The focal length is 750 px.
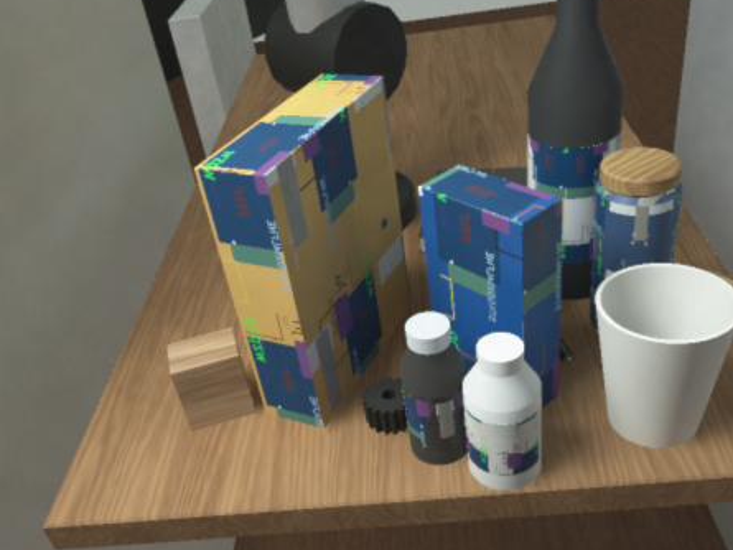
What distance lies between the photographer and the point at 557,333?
1.808ft

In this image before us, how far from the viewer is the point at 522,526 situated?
1.568 m

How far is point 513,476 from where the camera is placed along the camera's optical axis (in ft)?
1.668

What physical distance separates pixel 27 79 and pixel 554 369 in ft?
2.577

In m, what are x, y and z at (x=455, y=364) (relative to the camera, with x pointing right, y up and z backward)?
(0.060, -0.061, -0.505)

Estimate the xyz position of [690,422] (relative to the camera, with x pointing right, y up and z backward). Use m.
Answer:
(0.225, -0.103, -0.516)

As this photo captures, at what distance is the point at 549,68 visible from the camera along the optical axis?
597 millimetres

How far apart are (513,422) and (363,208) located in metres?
0.212

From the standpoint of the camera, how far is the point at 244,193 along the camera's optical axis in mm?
487

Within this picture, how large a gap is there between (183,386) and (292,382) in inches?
3.43

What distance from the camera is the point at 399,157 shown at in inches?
39.39

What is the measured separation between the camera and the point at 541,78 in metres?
0.605

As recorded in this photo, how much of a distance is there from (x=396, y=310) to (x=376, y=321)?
1.59 inches

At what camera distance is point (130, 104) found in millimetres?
1329
